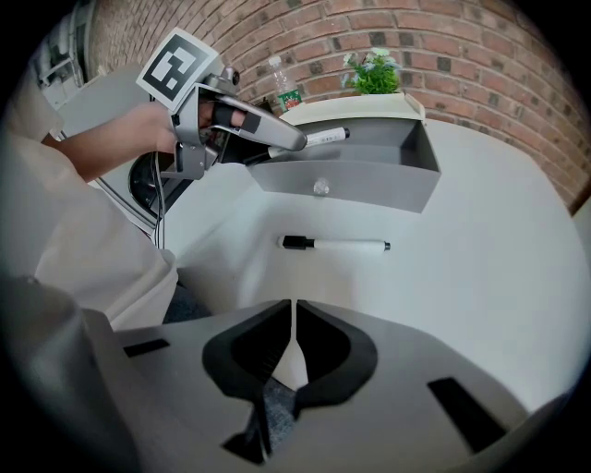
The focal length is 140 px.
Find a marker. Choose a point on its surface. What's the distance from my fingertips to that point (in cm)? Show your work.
Where the fingertips would meet: at (287, 302), depth ≈ 10.7 cm
Marker: at (290, 242), depth ≈ 15.2 cm
Ahead = object depth − fingertip depth = 15.2 − 10.7 = 4.5 cm
Right of the fingertips ≈ 0.1 cm
Down from the fingertips ≈ -4.7 cm
Straight-line distance = √(ahead² + right² + down²) = √(4.5² + 0.1² + (-4.7)²) = 6.5 cm
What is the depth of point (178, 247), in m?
0.254
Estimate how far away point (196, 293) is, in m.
0.171
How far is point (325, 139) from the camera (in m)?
0.150
